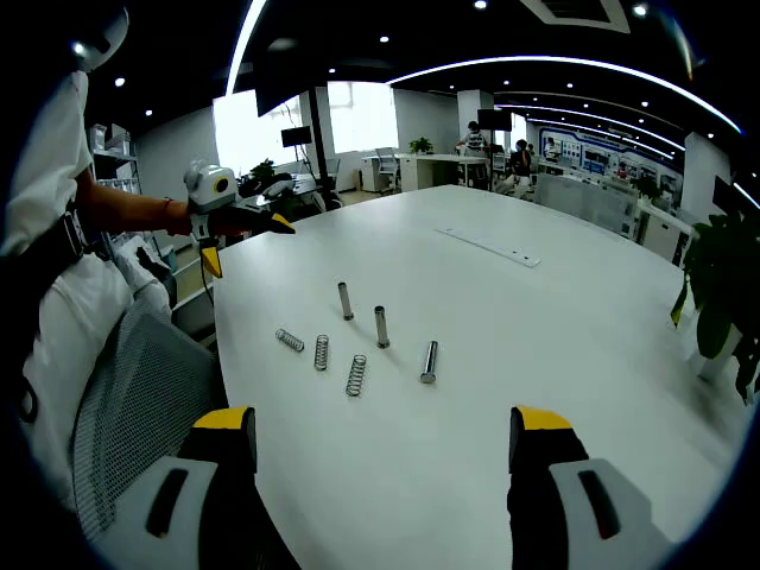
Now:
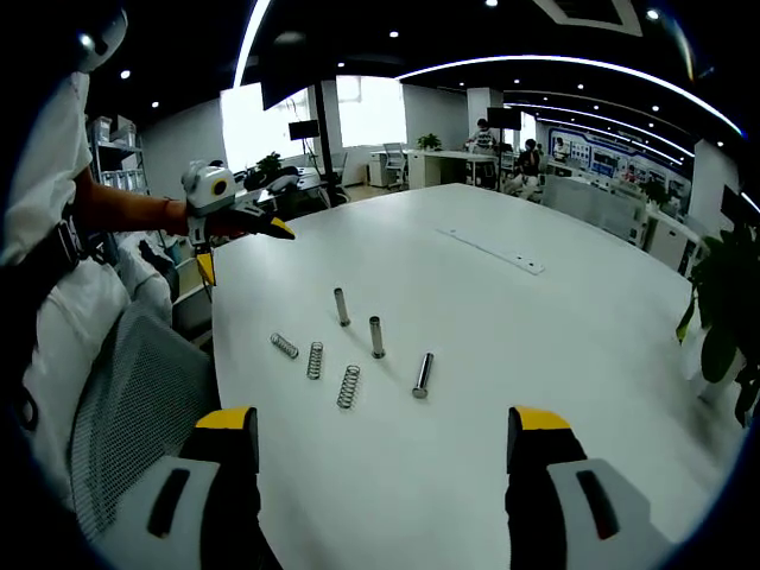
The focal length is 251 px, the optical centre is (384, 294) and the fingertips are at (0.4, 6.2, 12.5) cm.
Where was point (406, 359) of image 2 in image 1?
[411, 350]
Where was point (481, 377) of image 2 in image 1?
[485, 363]
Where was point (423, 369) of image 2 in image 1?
[429, 357]
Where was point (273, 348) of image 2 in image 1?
[279, 343]
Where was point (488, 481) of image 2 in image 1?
[491, 476]
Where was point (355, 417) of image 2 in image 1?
[362, 407]
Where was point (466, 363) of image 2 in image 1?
[469, 351]
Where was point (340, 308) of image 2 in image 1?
[343, 302]
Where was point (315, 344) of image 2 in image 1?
[320, 337]
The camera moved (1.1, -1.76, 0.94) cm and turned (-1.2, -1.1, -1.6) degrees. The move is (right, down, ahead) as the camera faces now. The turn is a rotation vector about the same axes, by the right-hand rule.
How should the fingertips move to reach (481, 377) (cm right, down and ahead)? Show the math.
Match in image 1: (485, 363)
Lens distortion: too large to triangulate
Estimated depth ≈ 26.6 cm
Right of the camera ≈ 11.3 cm
Down from the camera ≈ 9.6 cm
From the fingertips = (right, down, depth) - fingertips = (11.3, 9.6, 26.6) - (0.4, 6.2, 12.5) = (10.9, 3.4, 14.1) cm
Between the fingers? no
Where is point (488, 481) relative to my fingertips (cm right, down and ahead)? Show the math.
Match in image 1: (491, 476)
Lens distortion: too large to triangulate
Estimated depth ≈ 16.5 cm
Right of the camera ≈ 9.4 cm
Down from the camera ≈ 16.8 cm
From the fingertips = (right, down, depth) - fingertips = (9.4, 16.8, 16.5) - (0.4, 6.2, 12.5) = (9.0, 10.6, 4.0) cm
Between the fingers? no
